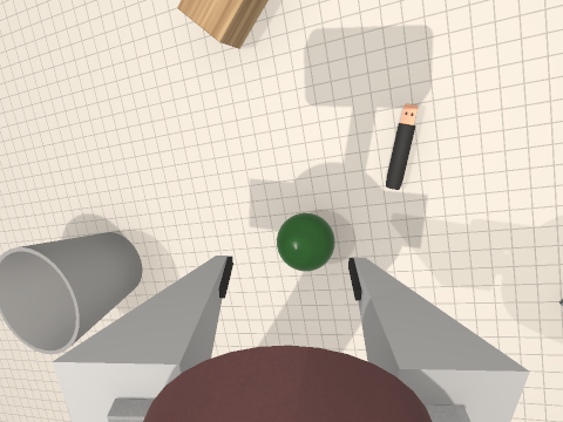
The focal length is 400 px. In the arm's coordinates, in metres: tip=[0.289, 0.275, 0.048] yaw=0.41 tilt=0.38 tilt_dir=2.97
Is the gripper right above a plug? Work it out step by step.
Plug: pixel (401, 148)
Going straight down, the gripper lands at: (345, 202)
Error right in the picture ≈ 0.036 m
Error up in the picture ≈ 0.040 m
Picture right, in the arm's axes = (cos(yaw), sin(yaw)) = (cos(0.41), sin(0.41)) = (0.917, 0.399)
Picture up, in the arm's axes = (-sin(yaw), cos(yaw)) = (-0.399, 0.917)
Move = error right × picture right + error up × picture up = 0.036 × (0.917, 0.399) + 0.040 × (-0.399, 0.917) = (0.017, 0.051) m
Goal = tip + move = (0.289, 0.275) + (0.017, 0.051) = (0.306, 0.326) m
Length of the move = √(0.017² + 0.051²) = 0.054 m
Lined up (within 0.02 m)? 0.054 ≥ 0.02, so no
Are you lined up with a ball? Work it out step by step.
Ball: pixel (305, 242)
Going straight down, the gripper lands at: (345, 202)
Error right in the picture ≈ -0.017 m
Error up in the picture ≈ -0.019 m
Picture right, in the arm's axes = (cos(yaw), sin(yaw)) = (cos(0.41), sin(0.41)) = (0.917, 0.399)
Picture up, in the arm's axes = (-sin(yaw), cos(yaw)) = (-0.399, 0.917)
Move = error right × picture right + error up × picture up = -0.017 × (0.917, 0.399) + (-0.019) × (-0.399, 0.917) = (-0.008, -0.024) m
Goal = tip + move = (0.289, 0.275) + (-0.008, -0.024) = (0.281, 0.251) m
Length of the move = √((-0.008)² + (-0.024)²) = 0.025 m
Lined up (within 0.02 m)? 0.025 ≥ 0.02, so no
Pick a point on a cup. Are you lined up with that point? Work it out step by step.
Cup: pixel (48, 298)
Going straight down, the gripper lands at: (345, 202)
Error right in the picture ≈ -0.235 m
Error up in the picture ≈ -0.092 m
Picture right, in the arm's axes = (cos(yaw), sin(yaw)) = (cos(0.41), sin(0.41)) = (0.917, 0.399)
Picture up, in the arm's axes = (-sin(yaw), cos(yaw)) = (-0.399, 0.917)
Move = error right × picture right + error up × picture up = -0.235 × (0.917, 0.399) + (-0.092) × (-0.399, 0.917) = (-0.179, -0.178) m
Goal = tip + move = (0.289, 0.275) + (-0.179, -0.178) = (0.110, 0.097) m
Length of the move = √((-0.179)² + (-0.178)²) = 0.252 m
Lined up (within 0.02 m)? 0.252 ≥ 0.02, so no
